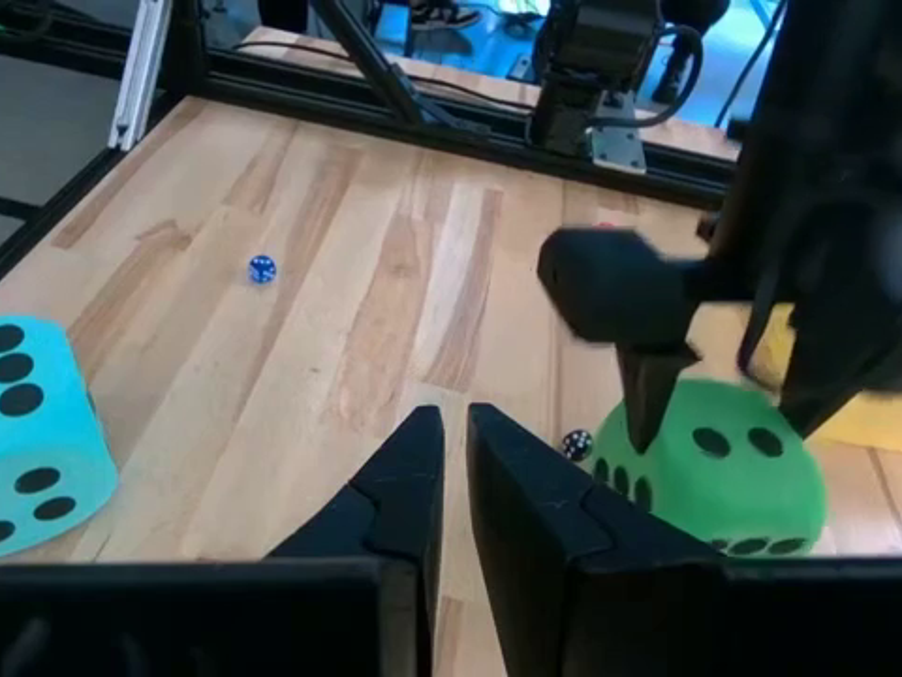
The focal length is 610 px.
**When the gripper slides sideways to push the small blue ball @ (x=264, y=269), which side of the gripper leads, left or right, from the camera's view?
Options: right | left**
left

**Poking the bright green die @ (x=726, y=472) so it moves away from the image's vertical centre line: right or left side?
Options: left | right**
left

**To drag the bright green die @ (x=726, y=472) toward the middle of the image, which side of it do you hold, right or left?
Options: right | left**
left

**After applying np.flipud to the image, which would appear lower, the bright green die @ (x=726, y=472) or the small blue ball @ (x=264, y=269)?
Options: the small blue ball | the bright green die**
the small blue ball

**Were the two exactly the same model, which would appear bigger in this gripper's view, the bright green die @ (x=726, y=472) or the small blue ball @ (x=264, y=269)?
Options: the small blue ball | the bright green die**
the bright green die

